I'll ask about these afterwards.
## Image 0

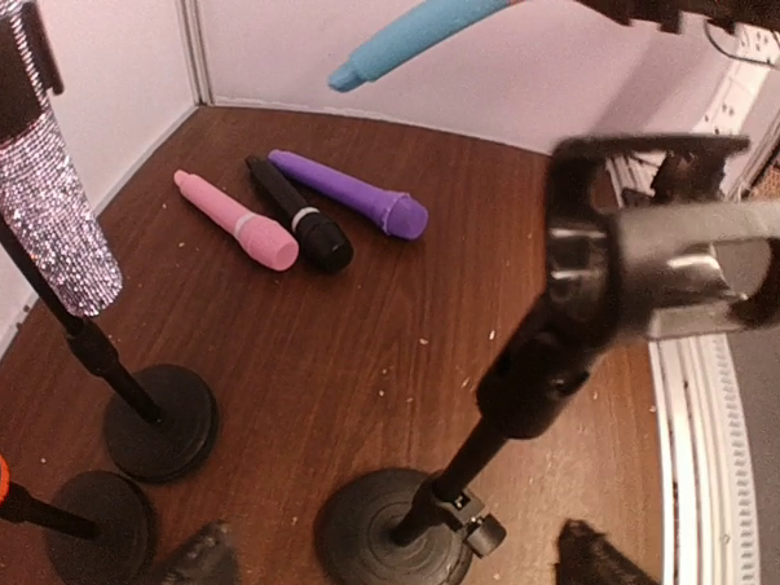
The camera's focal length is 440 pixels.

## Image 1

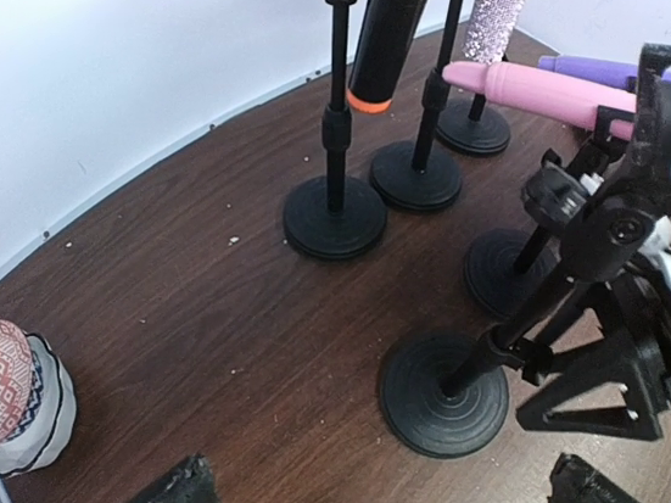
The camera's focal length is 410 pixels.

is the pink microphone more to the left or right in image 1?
right
